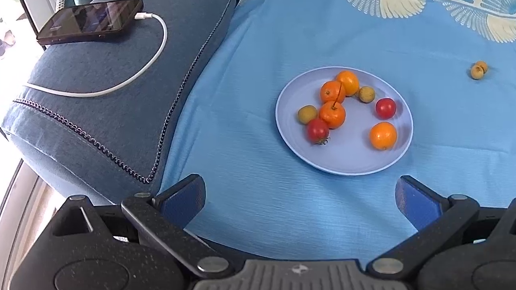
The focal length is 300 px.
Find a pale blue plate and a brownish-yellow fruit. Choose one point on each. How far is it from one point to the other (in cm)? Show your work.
Pale blue plate: pixel (347, 153), depth: about 37.9 cm
Brownish-yellow fruit: pixel (307, 114), depth: about 39.4 cm
Gap in the image plane: about 7.2 cm
Depth gap = 39.4 - 37.9 = 1.5 cm
Total distance = sqrt(gap in the image plane^2 + depth gap^2) = sqrt(7.2^2 + 1.5^2) = 7.4 cm
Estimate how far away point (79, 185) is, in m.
0.224
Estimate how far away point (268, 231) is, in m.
0.306
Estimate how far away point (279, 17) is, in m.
0.565
